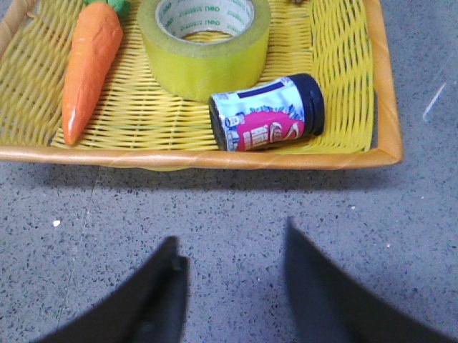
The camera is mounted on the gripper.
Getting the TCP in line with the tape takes 0.021m left and 0.059m up.
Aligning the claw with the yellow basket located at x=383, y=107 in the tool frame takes 0.099m right and 0.023m up.
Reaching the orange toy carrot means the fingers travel 0.118m left, 0.041m up and 0.205m forward.
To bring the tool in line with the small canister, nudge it right.
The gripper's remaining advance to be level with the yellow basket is 0.135m.
